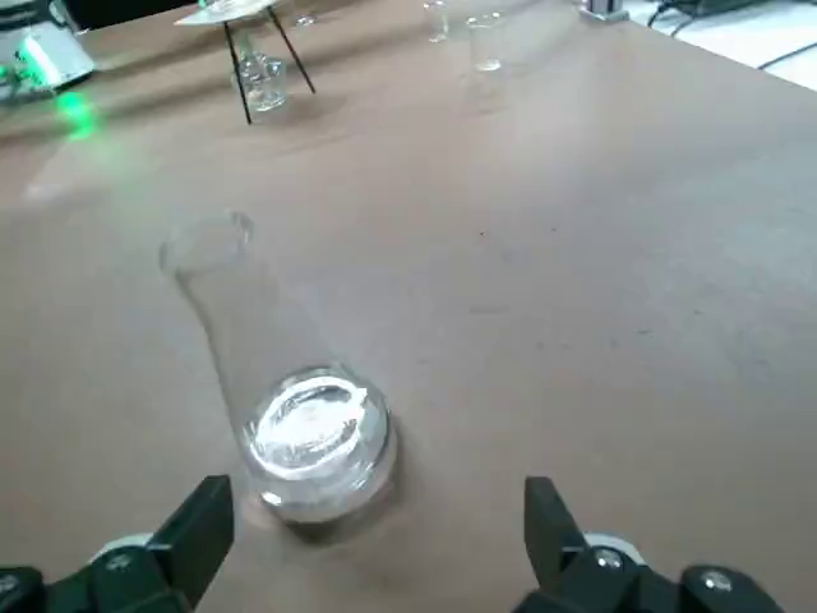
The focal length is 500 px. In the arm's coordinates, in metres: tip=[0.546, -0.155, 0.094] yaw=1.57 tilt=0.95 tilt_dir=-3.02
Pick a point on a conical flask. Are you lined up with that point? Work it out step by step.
Conical flask: at (287, 385)
Going straight down, the gripper lands at: (429, 585)
Offset right in the picture ≈ -0.074 m
Offset up in the picture ≈ 0.100 m
Picture right, in the arm's axes = (cos(yaw), sin(yaw)) = (cos(1.57), sin(1.57)) = (0.001, 1.000)
Picture up, in the arm's axes = (-sin(yaw), cos(yaw)) = (-1.000, 0.001)
Move = offset right * picture right + offset up * picture up = -0.074 * (0.001, 1.000) + 0.100 * (-1.000, 0.001) = (-0.100, -0.074) m
New position = tip + move = (0.546, -0.155) + (-0.100, -0.074) = (0.446, -0.229) m
Length of the move = sqrt((-0.100)^2 + (-0.074)^2) = 0.124 m
Lined up (within 0.02 m)? 0.124 >= 0.02, so no
